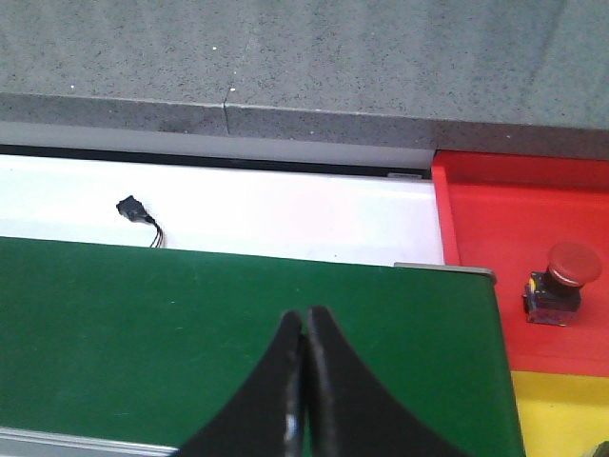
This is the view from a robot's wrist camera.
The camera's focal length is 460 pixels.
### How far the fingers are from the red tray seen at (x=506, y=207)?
43.4cm

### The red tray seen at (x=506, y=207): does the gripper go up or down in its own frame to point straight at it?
down

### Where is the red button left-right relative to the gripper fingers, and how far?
right by 20.7cm

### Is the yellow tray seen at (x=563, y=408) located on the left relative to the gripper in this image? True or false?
false

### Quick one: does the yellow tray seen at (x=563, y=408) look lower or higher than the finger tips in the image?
lower

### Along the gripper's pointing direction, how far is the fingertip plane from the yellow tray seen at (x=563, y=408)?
18.2cm

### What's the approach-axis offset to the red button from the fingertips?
22.0cm

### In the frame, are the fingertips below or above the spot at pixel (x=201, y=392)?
above

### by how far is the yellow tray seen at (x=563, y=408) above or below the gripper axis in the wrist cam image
down by 19.0cm

